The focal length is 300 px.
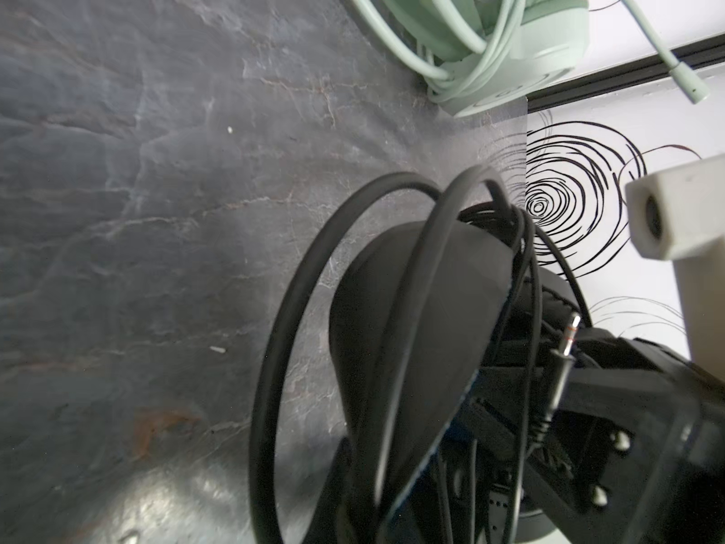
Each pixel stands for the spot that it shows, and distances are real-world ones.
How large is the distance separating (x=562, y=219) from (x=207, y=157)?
0.702 metres

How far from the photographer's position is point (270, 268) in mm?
122

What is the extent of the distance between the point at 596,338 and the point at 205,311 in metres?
0.173

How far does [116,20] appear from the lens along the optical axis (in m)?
0.082

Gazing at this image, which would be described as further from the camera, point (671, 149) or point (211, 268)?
point (671, 149)

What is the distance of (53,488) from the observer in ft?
0.235

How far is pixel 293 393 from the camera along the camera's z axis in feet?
0.431

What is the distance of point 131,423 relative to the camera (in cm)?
8.4

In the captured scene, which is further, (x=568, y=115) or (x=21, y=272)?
(x=568, y=115)

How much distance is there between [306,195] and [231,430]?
0.304 feet

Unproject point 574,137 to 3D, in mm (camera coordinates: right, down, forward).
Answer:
(438, -259, 629)

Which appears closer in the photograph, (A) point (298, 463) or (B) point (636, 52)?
(A) point (298, 463)

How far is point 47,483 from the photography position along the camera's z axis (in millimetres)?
71

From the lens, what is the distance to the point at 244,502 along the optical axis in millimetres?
112

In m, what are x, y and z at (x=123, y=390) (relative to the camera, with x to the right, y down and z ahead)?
(-0.066, 0.030, 0.083)

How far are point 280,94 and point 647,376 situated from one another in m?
0.169

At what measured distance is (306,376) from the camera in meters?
0.137

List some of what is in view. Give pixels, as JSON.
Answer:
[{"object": "jack plug", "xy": [562, 358]}]
